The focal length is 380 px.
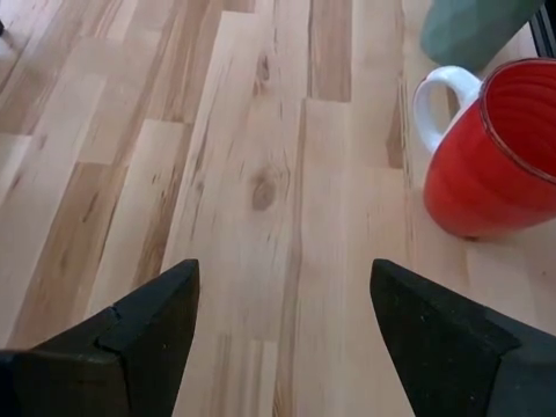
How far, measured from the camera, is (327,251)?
27.9 cm

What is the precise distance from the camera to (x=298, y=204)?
0.293m

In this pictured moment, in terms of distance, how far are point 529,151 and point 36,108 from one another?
0.389 m

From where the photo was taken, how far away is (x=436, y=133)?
28.2 cm

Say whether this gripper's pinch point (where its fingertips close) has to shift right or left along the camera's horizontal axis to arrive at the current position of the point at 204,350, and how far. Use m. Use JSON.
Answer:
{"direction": "left", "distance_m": 0.052}

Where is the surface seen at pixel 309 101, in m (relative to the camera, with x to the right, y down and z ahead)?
(0.028, -0.096, 0.339)

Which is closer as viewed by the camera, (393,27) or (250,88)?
(250,88)

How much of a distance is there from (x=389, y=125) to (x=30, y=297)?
0.311 m

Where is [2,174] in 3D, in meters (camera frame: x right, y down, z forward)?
(-0.219, -0.027, 0.283)

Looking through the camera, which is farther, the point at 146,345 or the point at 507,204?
the point at 507,204

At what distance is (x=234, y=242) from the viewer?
0.904 feet

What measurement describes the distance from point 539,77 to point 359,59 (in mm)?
166

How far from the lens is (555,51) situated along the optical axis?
1.272 ft

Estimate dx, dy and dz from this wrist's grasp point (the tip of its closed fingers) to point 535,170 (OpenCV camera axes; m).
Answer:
(0.124, -0.039, 0.083)

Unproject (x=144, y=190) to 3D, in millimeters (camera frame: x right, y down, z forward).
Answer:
(-105, -14, 287)

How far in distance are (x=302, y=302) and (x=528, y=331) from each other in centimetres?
20.0

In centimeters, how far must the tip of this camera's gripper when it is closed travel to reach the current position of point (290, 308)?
15.7

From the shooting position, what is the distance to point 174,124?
0.316 meters

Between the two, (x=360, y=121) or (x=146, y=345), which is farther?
(x=360, y=121)

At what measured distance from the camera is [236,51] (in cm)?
35.8

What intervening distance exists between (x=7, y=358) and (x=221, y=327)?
0.225 metres

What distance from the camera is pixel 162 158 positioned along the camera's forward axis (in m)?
0.301

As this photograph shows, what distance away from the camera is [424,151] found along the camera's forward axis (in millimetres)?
325

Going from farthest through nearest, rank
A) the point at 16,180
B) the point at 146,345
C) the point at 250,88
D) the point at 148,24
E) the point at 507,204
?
the point at 148,24
the point at 250,88
the point at 16,180
the point at 507,204
the point at 146,345

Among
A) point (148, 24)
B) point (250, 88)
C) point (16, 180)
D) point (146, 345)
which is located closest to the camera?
point (146, 345)

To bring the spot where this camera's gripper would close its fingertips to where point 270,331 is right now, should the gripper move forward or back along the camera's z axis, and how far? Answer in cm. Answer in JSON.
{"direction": "forward", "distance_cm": 14.1}

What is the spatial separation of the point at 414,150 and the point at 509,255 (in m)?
0.109
